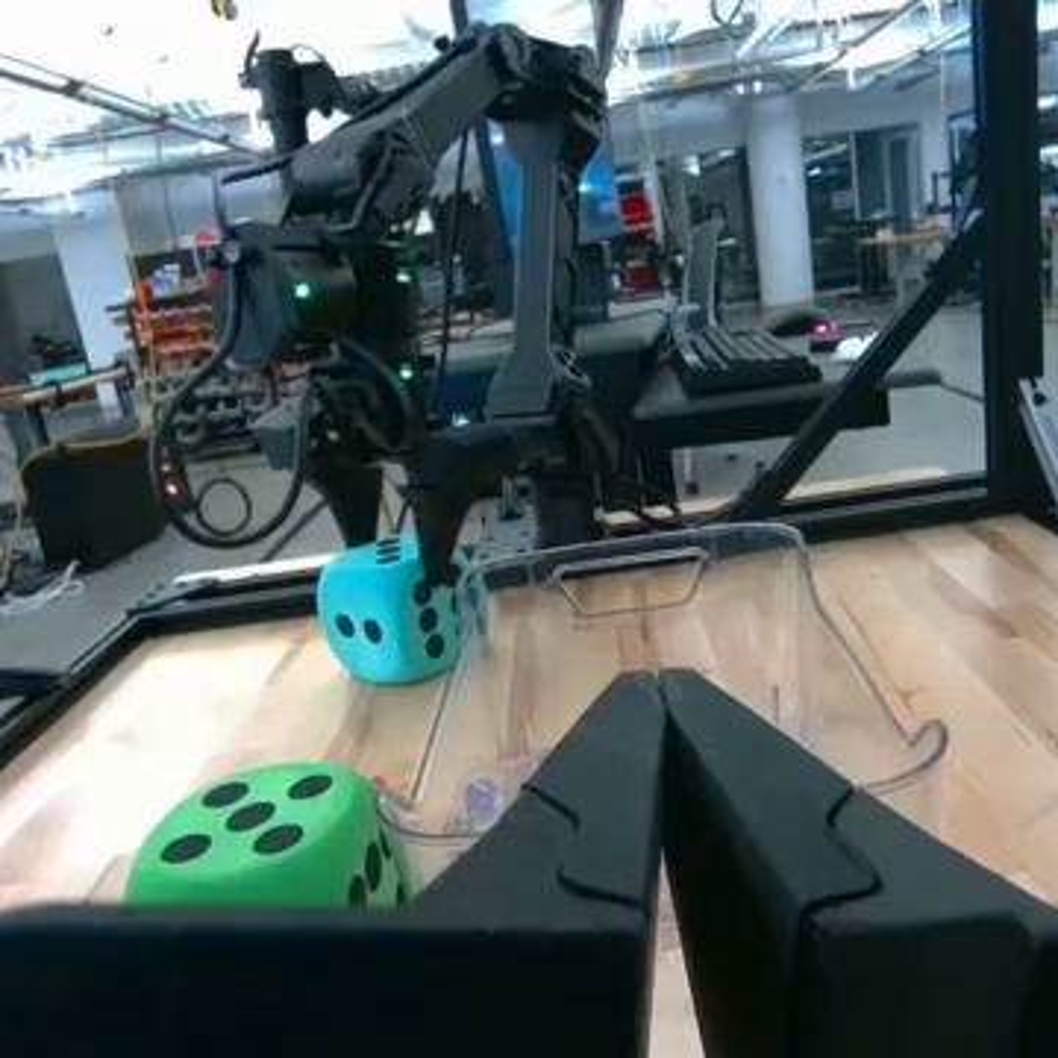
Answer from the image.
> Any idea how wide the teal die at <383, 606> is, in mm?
~90 mm.
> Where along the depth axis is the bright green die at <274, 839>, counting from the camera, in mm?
~318 mm.
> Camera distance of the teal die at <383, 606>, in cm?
~60.5 cm.
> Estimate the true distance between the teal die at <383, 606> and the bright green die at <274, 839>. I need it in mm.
~293 mm.
